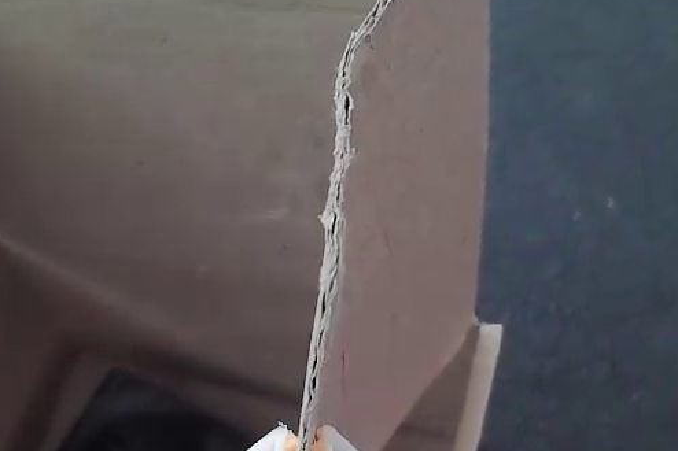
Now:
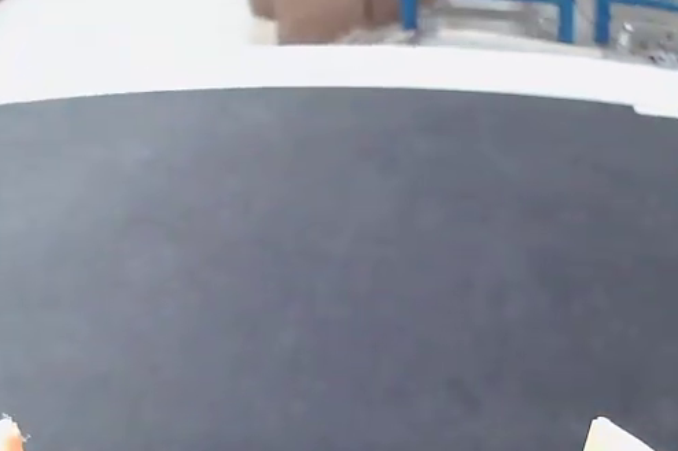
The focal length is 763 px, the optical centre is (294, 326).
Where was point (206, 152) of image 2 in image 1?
out of view
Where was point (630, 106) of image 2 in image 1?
out of view
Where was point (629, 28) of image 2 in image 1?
out of view
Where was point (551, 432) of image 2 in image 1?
out of view
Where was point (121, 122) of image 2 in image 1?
out of view
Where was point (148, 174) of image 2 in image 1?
out of view
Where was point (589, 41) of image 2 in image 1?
out of view
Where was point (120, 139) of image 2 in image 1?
out of view
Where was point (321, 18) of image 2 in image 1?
out of view
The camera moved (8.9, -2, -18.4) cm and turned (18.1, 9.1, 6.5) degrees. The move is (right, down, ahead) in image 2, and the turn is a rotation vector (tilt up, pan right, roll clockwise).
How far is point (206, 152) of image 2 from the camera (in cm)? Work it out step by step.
Same point in image 1: out of view, so can't triangulate
Depth by eye ≈ 79.1 cm
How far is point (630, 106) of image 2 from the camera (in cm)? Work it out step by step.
Same point in image 1: out of view, so can't triangulate
Depth by eye ≈ 80.6 cm
